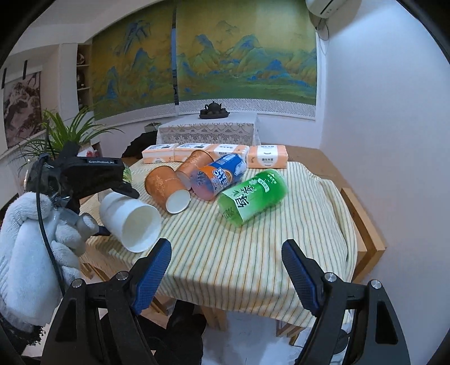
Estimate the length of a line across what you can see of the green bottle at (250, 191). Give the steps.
Actual size: about 5.7 cm
Edge pixels: (244, 181), (262, 211)
Size in pixels = sqrt((262 - 244)^2 + (211 - 181)^2) = 35 px
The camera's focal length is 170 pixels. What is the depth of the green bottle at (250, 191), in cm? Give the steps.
Depth = focal length * actual size / size in pixels = 170 * 5.7 / 35 = 27.7 cm
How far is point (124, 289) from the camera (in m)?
0.063
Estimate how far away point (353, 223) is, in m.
0.281
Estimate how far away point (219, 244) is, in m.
0.252
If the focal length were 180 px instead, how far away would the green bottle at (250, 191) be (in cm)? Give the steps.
Depth = focal length * actual size / size in pixels = 180 * 5.7 / 35 = 29.3 cm
